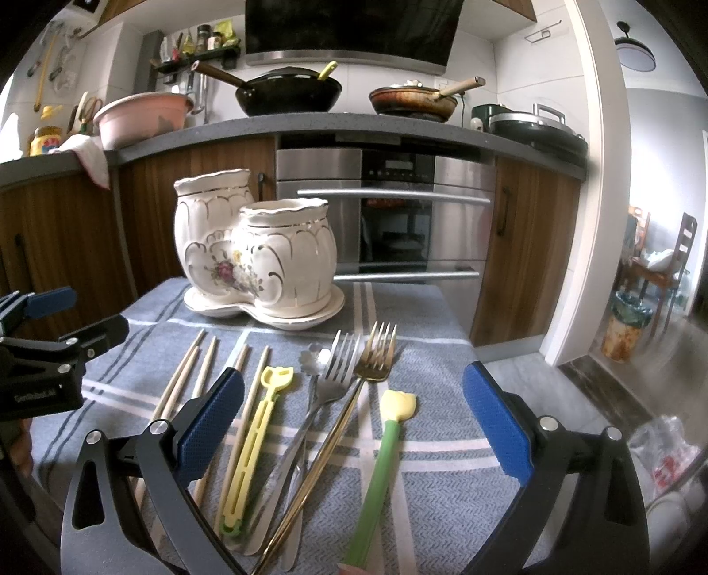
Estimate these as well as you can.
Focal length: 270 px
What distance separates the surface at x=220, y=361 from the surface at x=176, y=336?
about 7.4 centimeters
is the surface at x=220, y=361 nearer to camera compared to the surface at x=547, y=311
yep
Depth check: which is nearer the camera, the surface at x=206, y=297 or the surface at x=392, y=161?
the surface at x=206, y=297
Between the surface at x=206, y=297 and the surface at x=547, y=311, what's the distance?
about 112.9 centimeters
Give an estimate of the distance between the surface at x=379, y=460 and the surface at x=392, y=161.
about 62.6 centimeters
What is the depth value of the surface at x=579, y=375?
about 81.2 centimeters
